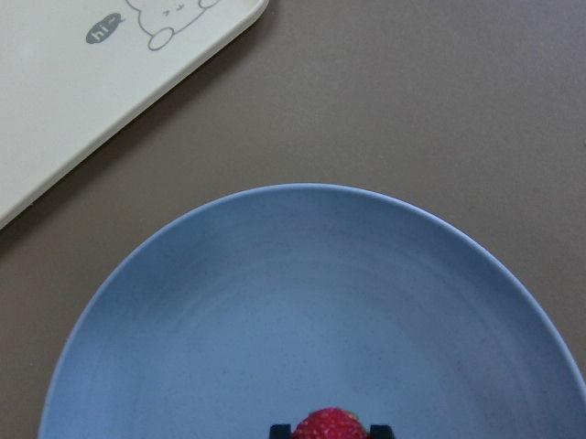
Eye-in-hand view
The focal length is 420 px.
Depth of the surface at (153, 401) from the viewer?
(A) 10.5 cm
(B) 3.0 cm
(C) 5.6 cm
(D) 19.6 cm
D
Depth of the surface at (297, 332) from the viewer?
(A) 10.5 cm
(B) 37.2 cm
(C) 5.6 cm
(D) 19.7 cm
D
Depth of the surface at (425, 318) from the viewer?
(A) 31.2 cm
(B) 11.1 cm
(C) 18.6 cm
C
Depth of the surface at (486, 408) from the viewer?
(A) 11.6 cm
(B) 25.4 cm
(C) 17.2 cm
C
